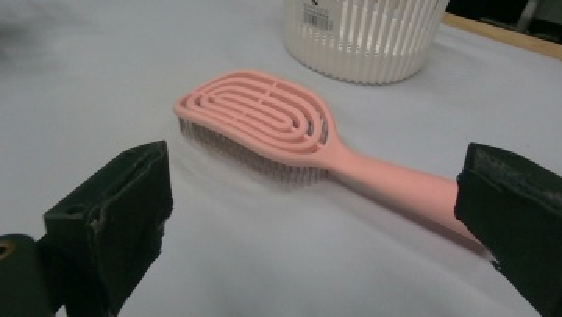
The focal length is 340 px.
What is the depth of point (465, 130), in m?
0.27
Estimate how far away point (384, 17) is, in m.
0.27
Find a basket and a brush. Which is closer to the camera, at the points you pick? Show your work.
Basket: at (366, 0), depth ≈ 25.8 cm
Brush: at (255, 116), depth ≈ 22.3 cm
Depths: 22.3 < 25.8
Closer to the camera: brush
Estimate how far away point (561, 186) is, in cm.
6.5
